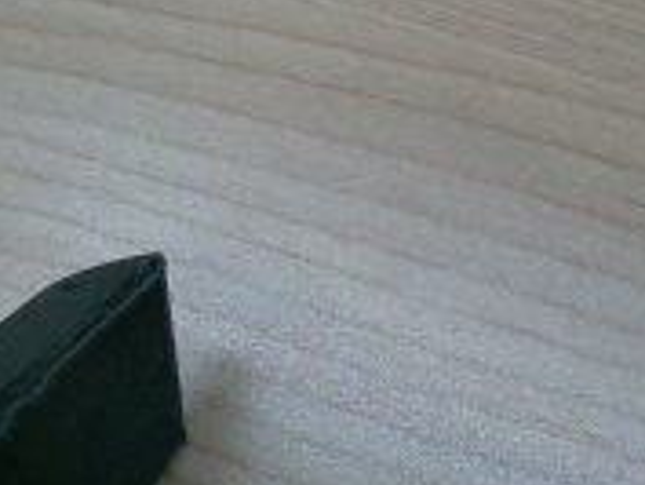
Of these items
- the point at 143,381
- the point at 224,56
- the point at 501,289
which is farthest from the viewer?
the point at 224,56

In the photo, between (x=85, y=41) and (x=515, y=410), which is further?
(x=85, y=41)

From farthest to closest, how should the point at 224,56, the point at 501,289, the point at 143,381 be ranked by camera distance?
the point at 224,56 → the point at 501,289 → the point at 143,381

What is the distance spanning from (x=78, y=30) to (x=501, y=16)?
0.07 m

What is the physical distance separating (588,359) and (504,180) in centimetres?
2.8

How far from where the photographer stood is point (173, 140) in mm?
123

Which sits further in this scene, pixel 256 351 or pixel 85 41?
pixel 85 41

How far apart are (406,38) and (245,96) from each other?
0.03 meters

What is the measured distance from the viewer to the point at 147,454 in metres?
0.08

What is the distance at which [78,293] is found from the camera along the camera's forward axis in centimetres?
7.9

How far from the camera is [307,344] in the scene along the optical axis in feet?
0.34

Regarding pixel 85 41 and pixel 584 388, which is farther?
pixel 85 41

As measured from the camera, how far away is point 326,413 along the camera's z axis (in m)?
0.10

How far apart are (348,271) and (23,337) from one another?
0.150 ft

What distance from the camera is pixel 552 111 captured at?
114 millimetres

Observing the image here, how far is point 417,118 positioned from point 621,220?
3.4 centimetres

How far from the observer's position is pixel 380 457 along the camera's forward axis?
0.10 metres

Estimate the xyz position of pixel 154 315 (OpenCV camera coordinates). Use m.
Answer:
(-0.016, 0.007, 0.083)

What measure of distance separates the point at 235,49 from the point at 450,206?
0.04 metres

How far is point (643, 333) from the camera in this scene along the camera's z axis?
0.317ft

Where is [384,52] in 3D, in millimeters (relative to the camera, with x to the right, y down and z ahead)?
(10, -30, 124)

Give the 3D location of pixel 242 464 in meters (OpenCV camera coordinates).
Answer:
(-0.009, 0.027, 0.099)

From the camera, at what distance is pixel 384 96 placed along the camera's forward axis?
12.0cm
